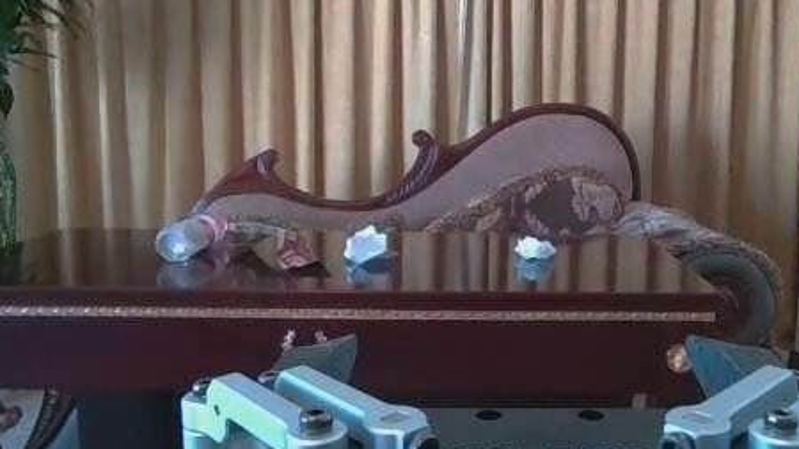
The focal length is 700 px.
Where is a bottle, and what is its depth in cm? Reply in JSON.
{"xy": [196, 233], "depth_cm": 115.3}
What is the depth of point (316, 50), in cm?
306.4
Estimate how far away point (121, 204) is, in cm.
308.6
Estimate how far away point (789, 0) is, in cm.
314.8
